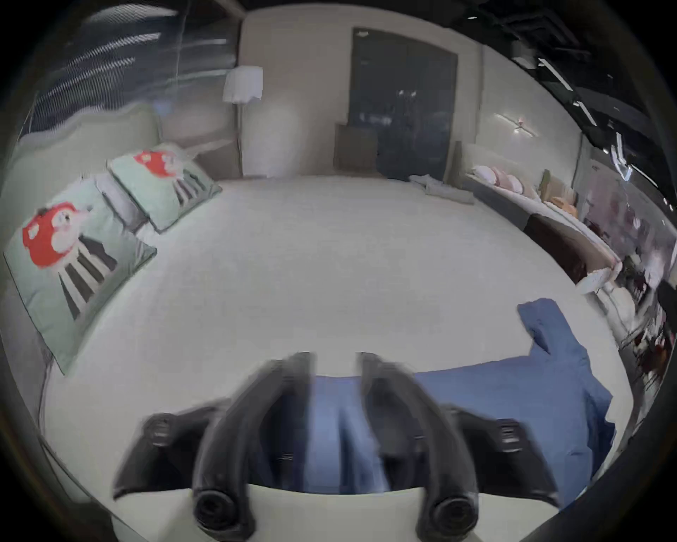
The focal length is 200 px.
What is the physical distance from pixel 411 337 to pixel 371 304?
0.273ft

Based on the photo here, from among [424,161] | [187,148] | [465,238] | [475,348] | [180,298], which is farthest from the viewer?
[424,161]

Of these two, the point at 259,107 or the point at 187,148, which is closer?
the point at 187,148

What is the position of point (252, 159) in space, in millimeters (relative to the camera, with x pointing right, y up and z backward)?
(-1060, 1371, -2082)

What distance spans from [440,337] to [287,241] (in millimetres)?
372

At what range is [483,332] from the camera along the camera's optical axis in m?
0.273

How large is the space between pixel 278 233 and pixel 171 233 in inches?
14.90

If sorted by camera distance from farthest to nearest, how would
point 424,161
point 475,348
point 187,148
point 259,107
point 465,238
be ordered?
point 424,161, point 259,107, point 187,148, point 465,238, point 475,348

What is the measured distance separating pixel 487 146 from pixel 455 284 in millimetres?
3280

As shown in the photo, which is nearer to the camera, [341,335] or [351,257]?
[341,335]

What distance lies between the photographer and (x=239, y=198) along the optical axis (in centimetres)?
70.5

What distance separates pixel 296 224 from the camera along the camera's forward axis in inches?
20.80

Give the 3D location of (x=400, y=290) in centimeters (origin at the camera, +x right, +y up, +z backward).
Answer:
(10.9, -3.6, -34.5)

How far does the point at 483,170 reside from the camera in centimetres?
196.3

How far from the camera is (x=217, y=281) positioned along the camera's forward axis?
336 millimetres

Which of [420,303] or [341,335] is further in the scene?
[420,303]

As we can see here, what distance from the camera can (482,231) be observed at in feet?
1.961

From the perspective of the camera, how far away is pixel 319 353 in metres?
0.246

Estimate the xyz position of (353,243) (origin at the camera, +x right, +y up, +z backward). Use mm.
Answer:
(34, 64, -462)

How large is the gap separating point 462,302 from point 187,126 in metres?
2.014

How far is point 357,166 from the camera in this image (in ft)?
5.082

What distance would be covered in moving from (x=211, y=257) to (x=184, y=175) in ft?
1.697

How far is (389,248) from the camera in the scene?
0.453m
